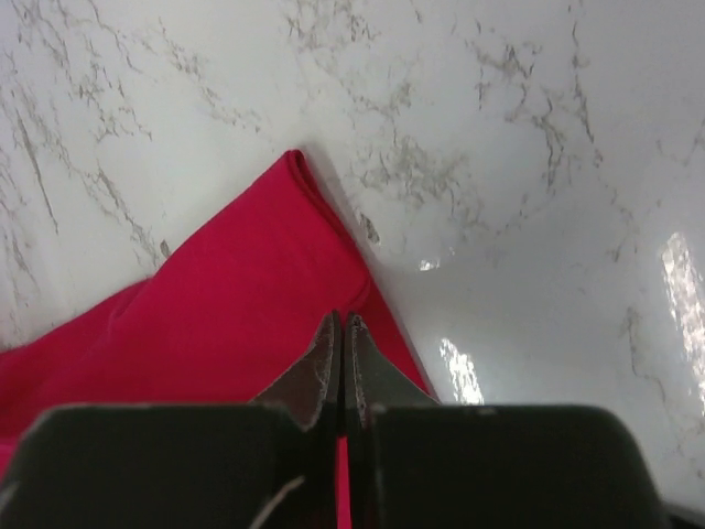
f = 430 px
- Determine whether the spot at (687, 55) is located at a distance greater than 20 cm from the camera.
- Nope
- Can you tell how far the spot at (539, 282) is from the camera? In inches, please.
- Somewhere near 5.5 in.
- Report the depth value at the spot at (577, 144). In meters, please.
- The camera is 0.126 m from the spot at (577, 144).
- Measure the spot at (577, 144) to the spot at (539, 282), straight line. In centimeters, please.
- About 4.3 cm.
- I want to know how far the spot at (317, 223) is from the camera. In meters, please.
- I'd estimate 0.175 m.
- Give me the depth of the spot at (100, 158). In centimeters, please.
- The depth is 25.4 cm.
